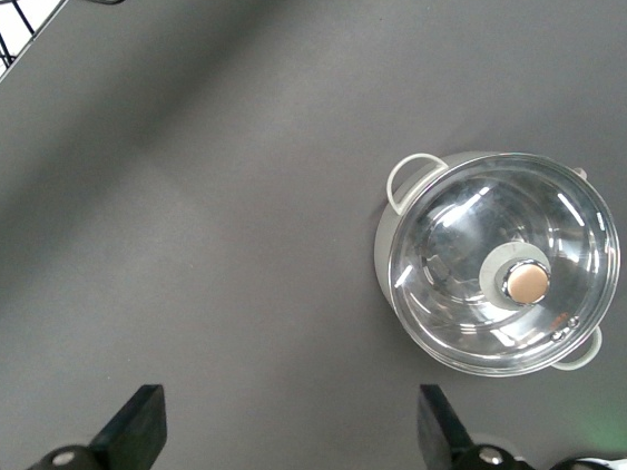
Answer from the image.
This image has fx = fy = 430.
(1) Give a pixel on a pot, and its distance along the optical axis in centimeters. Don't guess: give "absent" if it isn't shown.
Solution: x=498, y=263, 40.9cm
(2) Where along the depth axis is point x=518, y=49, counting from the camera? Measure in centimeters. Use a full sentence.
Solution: Point x=518, y=49 has a depth from the camera of 54.4cm.
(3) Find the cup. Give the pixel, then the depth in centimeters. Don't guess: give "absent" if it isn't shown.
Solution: absent
